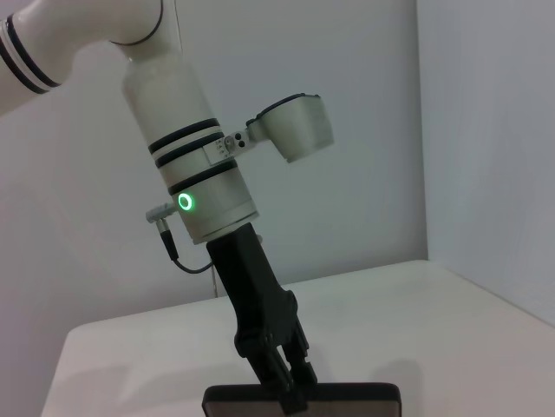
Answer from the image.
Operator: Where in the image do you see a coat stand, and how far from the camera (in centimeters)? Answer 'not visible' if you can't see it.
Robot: not visible
Operator: What is the depth value of the pale wall @ x=364, y=173? Answer 'not visible' if you can't see it.
Robot: 84.8cm
